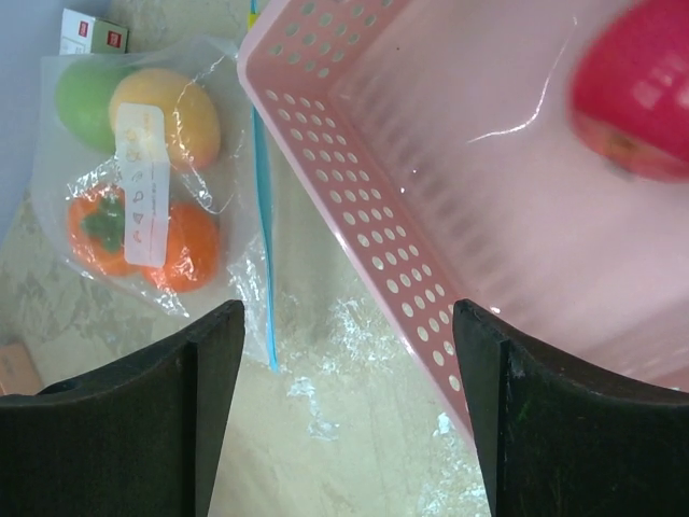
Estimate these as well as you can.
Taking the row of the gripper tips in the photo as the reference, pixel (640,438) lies below it.
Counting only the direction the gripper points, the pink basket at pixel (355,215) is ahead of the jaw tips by 3.6 inches.
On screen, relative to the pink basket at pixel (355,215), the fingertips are lower.
